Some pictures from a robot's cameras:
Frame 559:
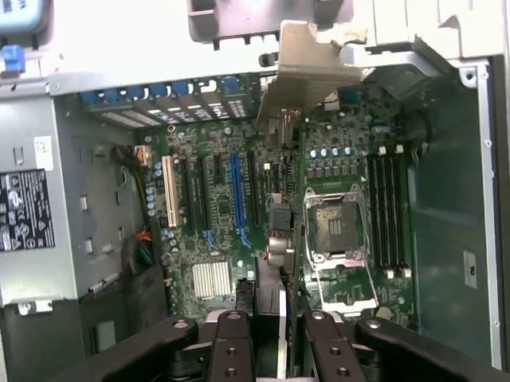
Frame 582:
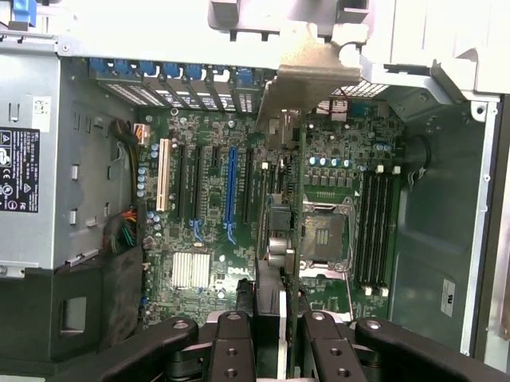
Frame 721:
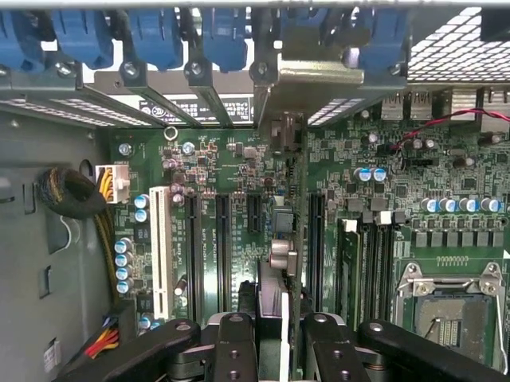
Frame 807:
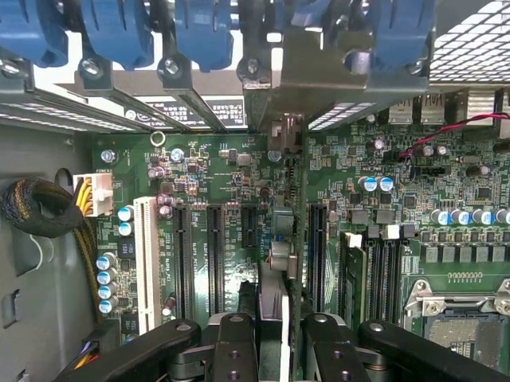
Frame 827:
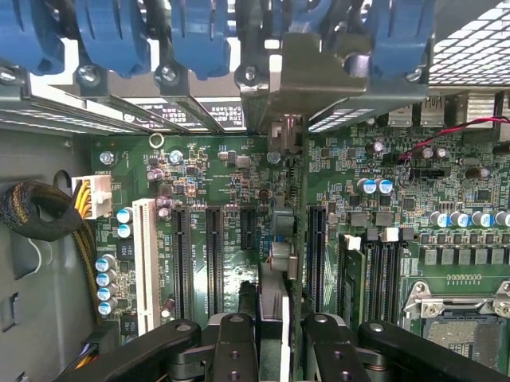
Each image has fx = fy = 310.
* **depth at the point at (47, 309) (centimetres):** 15.9
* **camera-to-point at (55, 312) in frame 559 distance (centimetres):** 25.0
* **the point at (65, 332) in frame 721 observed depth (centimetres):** 16.9
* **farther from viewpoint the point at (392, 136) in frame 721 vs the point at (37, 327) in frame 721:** point at (392, 136) in frame 721
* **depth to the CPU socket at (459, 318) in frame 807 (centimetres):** 19.6
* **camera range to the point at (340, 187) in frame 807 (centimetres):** 19.0
